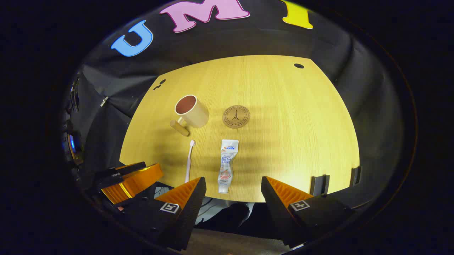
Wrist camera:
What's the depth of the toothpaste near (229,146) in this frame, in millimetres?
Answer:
309 millimetres
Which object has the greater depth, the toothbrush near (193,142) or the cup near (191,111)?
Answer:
the toothbrush
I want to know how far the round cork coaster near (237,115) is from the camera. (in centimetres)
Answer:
36.9 centimetres
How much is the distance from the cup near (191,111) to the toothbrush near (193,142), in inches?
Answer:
4.6 inches
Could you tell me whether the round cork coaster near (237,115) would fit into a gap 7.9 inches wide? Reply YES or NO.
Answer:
YES
